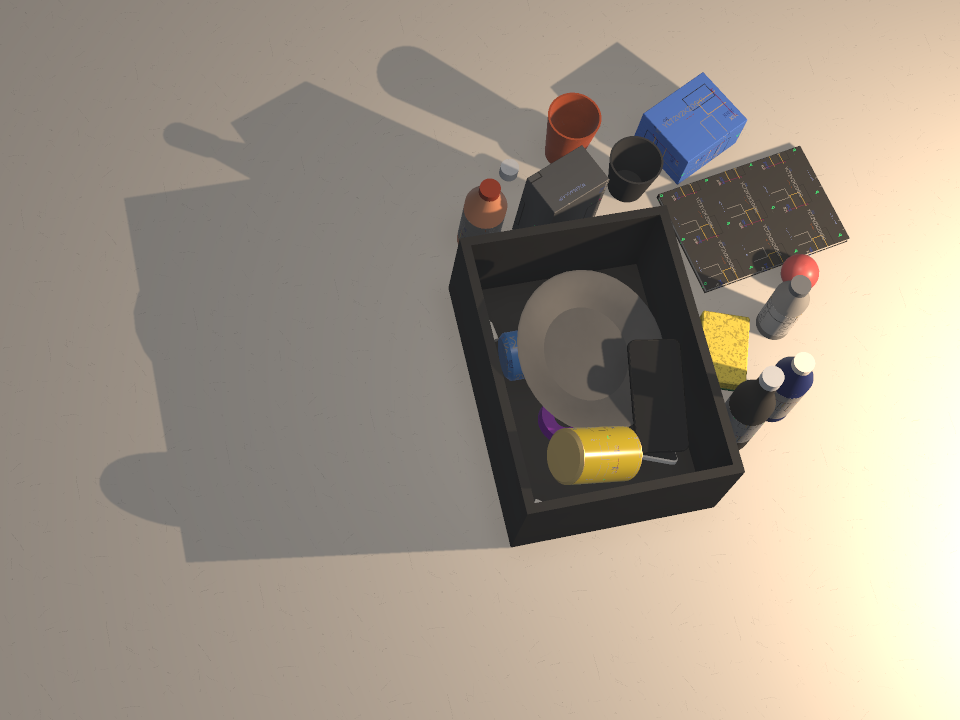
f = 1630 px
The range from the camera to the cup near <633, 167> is 8.1 feet.
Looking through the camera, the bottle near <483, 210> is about 7.5 feet away.
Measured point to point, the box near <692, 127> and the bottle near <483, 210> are 1.2 feet apart.
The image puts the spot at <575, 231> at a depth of 7.5 feet.
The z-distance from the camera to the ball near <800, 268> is 7.9 feet.
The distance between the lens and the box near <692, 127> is 8.0 feet.
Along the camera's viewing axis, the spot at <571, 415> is 7.2 feet out.
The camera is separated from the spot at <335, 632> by 7.2 feet.
